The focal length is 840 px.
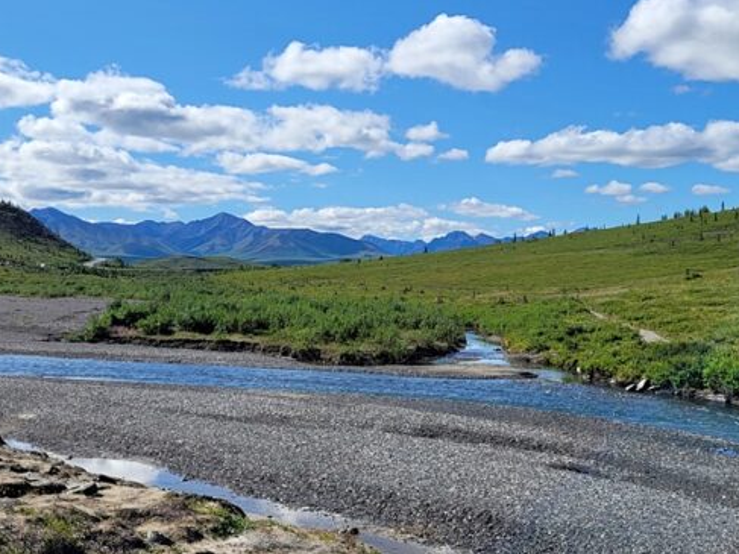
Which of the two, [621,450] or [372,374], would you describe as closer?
[621,450]

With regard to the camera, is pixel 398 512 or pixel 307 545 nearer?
pixel 307 545

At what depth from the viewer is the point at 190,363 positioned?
70534 mm

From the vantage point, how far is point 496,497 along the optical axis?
27364mm

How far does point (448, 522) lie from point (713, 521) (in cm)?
805

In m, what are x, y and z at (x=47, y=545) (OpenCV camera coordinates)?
(-6.77, 5.66, 18.16)

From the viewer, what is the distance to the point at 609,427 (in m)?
41.6

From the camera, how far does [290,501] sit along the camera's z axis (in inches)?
1105

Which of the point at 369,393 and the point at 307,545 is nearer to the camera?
the point at 307,545

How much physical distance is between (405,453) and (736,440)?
651 inches

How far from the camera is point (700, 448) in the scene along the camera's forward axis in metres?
37.0

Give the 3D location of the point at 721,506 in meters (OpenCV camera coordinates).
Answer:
(11.48, 7.46, 27.16)

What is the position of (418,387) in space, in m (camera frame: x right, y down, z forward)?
(3.41, 7.69, 58.51)

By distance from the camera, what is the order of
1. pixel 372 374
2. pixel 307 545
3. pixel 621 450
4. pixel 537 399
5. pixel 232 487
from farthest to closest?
pixel 372 374 > pixel 537 399 > pixel 621 450 > pixel 232 487 > pixel 307 545

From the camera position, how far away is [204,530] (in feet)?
69.1

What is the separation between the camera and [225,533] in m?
21.1

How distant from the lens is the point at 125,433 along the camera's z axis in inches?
1505

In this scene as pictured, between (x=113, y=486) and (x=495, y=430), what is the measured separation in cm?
2001

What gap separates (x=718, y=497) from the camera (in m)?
28.4

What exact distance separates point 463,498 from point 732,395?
29088mm

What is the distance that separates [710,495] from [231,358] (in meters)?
51.1

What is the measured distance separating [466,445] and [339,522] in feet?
37.4

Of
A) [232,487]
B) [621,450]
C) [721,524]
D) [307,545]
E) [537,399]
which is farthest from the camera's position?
[537,399]
